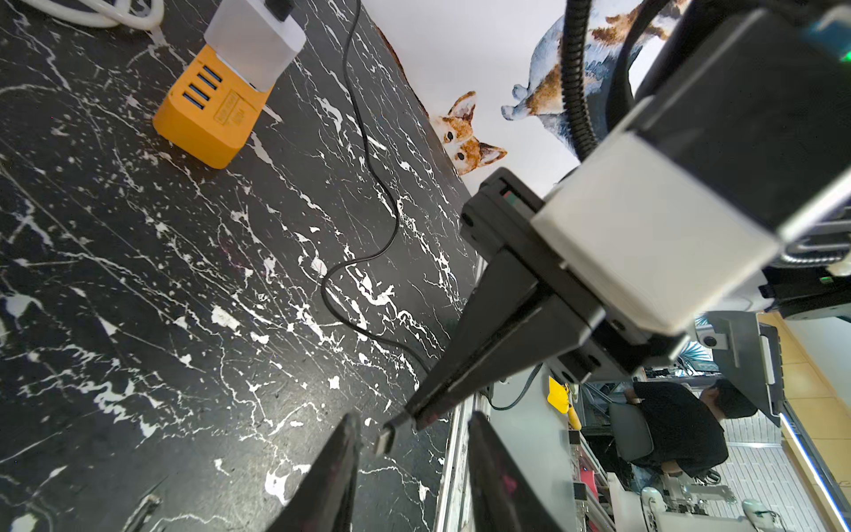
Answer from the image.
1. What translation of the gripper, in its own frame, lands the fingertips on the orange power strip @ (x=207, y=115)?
It's 5.7 in left, 3.1 in up and 6.4 in forward in the gripper's frame.
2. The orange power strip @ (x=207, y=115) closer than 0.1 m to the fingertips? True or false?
False
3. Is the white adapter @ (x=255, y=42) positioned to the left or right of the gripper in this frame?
The answer is left.
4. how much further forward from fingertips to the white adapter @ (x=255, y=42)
7.8 in more.
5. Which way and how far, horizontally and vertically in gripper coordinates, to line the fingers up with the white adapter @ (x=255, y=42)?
The in-plane displacement from the gripper axis to the white adapter @ (x=255, y=42) amounts to 4.6 in left and 4.8 in up.
